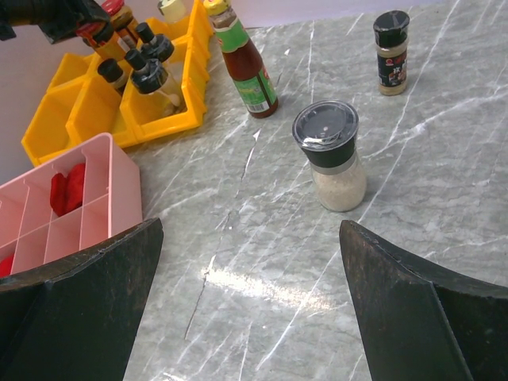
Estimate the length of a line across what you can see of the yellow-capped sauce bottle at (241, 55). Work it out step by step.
Physical size ≈ 4.7 cm
Endpoints: (225, 62), (257, 50)
Size in pixels = √((257 − 225)² + (62 − 50)²) = 34 px
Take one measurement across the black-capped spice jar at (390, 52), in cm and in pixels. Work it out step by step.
Physical size ≈ 3.7 cm
Endpoints: (377, 52), (406, 52)
Size in pixels = 406 − 377 = 29 px
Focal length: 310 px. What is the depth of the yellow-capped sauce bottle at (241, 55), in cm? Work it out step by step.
Distance from the camera = focal length × physical size / size in pixels = 310 × 4.7 / 34 = 42.9 cm
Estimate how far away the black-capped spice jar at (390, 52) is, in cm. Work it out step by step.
Distance from the camera = focal length × physical size / size in pixels = 310 × 3.7 / 29 = 39.6 cm
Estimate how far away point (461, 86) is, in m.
0.418
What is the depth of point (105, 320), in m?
0.098
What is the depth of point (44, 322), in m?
0.071
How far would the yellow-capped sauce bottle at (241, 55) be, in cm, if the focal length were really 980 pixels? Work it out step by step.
Distance from the camera = focal length × physical size / size in pixels = 980 × 4.7 / 34 = 135.5 cm
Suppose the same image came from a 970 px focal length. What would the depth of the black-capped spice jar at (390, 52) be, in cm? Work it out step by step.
Distance from the camera = focal length × physical size / size in pixels = 970 × 3.7 / 29 = 123.8 cm
